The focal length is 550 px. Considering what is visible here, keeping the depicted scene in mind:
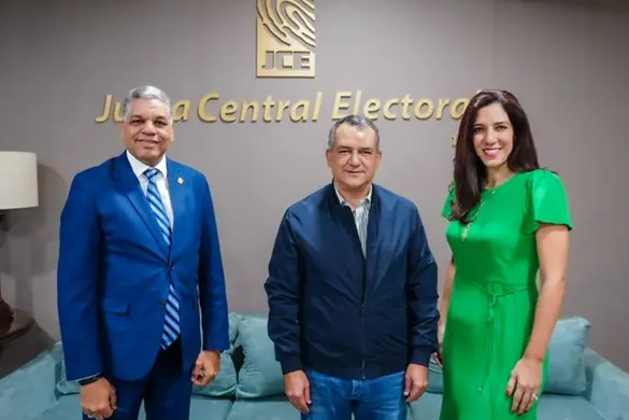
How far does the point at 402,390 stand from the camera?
153 cm

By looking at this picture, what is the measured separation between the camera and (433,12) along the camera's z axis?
2.71 metres

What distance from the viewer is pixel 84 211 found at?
1.42m

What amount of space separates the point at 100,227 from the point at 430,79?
1869mm

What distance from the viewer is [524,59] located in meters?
2.73

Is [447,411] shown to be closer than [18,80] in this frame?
Yes

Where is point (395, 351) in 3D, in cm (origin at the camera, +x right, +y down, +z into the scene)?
(22, 39, 151)

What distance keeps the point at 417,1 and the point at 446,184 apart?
93 centimetres

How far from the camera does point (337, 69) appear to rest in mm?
2730

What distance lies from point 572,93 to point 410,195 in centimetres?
96

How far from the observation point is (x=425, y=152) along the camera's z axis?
9.09 feet

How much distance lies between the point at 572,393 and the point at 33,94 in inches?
117

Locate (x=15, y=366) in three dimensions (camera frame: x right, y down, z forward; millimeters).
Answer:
(-1600, 838, 2940)

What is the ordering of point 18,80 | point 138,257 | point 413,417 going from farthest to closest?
point 18,80 → point 413,417 → point 138,257

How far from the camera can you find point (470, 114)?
1.53m

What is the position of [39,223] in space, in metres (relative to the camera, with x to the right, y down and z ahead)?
(-1.41, 0.07, 2.81)

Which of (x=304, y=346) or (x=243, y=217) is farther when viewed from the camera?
(x=243, y=217)

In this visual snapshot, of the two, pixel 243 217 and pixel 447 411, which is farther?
pixel 243 217

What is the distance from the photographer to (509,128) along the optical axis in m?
1.48

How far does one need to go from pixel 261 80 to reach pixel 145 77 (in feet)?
1.91

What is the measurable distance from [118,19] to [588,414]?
2.84 metres

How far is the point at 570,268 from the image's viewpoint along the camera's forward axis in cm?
283

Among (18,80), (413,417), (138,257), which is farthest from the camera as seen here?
(18,80)
